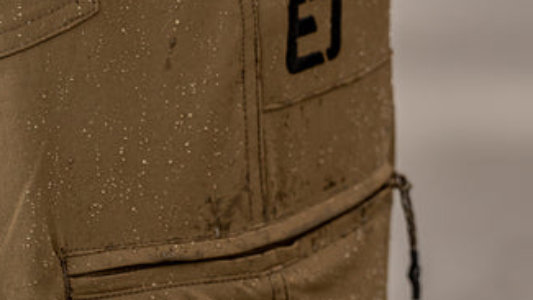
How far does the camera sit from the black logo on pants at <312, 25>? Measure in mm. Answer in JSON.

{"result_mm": 819}

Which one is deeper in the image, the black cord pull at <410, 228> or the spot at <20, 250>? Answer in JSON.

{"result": "black cord pull at <410, 228>"}

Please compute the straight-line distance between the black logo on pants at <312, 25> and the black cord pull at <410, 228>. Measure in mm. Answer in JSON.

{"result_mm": 138}

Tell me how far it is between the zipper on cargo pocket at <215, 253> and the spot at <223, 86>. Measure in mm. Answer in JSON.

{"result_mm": 66}

